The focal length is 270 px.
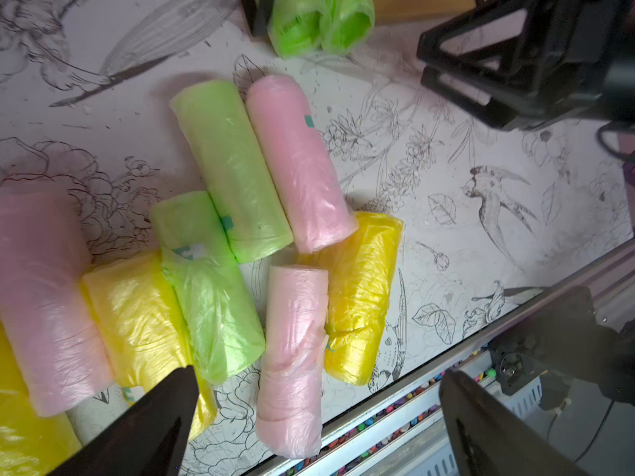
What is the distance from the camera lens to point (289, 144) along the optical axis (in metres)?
0.220

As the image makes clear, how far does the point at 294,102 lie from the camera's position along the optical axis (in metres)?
0.220

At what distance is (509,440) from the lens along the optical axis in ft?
0.210

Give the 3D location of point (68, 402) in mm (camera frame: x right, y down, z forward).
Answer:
(-160, 99, 175)

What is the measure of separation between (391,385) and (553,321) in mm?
238

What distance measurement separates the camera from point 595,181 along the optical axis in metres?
0.414

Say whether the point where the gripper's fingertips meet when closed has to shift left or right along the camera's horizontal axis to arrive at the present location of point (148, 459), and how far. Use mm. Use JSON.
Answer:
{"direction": "left", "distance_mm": 46}

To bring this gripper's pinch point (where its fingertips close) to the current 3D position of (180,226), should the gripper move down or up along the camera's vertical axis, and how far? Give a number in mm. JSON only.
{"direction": "up", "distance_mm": 56}

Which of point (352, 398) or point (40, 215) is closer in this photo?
point (40, 215)

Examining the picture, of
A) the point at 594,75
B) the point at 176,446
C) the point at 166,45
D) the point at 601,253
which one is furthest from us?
the point at 601,253

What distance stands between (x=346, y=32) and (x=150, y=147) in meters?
0.200

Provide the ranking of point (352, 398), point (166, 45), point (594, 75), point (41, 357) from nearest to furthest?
point (594, 75)
point (41, 357)
point (166, 45)
point (352, 398)

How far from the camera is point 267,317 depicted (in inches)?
9.23

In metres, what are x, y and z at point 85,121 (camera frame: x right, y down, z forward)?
(-0.184, -0.086, 0.212)

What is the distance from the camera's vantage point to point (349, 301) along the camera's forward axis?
0.777 ft

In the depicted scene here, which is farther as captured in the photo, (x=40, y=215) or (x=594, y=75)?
(x=40, y=215)

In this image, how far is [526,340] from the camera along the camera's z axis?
0.351 m

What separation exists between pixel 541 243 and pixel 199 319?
447mm

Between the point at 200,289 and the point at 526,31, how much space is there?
0.256m

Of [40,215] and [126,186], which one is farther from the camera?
[126,186]

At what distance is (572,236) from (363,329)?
39.1 centimetres

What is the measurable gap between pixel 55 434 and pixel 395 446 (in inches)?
12.13

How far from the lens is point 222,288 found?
199 mm

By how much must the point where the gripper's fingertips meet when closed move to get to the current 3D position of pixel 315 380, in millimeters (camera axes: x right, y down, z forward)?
(-3, 62, 129)

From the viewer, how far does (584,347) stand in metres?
0.307

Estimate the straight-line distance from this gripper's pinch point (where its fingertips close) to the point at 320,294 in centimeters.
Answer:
13.3

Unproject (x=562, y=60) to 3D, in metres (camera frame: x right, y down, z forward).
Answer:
(0.135, -0.092, 0.143)
